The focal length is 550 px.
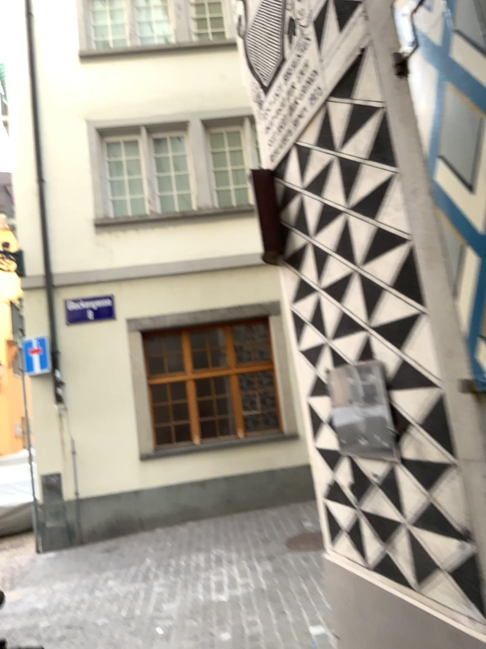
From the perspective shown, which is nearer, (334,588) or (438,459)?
(438,459)

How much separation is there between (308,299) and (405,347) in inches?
34.4

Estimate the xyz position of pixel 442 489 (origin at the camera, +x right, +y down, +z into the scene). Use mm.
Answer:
(702, 587, 1930)

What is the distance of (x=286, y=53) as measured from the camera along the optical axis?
2.84 meters

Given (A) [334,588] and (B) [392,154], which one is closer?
(B) [392,154]

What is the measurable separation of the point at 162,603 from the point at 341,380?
3.18 metres

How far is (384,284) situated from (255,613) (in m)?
3.13

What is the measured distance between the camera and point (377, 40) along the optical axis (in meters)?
2.06

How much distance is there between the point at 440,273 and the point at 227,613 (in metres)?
3.50

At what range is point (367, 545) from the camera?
249 cm

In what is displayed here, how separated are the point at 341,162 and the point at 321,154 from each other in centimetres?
22

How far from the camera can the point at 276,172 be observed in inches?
123

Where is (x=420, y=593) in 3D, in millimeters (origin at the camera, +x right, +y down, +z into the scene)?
(682, 1046, 2119)

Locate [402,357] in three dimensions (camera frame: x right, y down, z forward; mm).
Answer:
(607, 133, 2096)

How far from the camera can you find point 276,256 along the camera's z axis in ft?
10.2

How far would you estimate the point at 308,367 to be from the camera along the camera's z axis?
299 cm

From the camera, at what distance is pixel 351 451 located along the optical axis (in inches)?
101

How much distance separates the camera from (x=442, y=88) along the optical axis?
1.72m

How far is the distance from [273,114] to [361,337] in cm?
145

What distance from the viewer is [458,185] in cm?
169
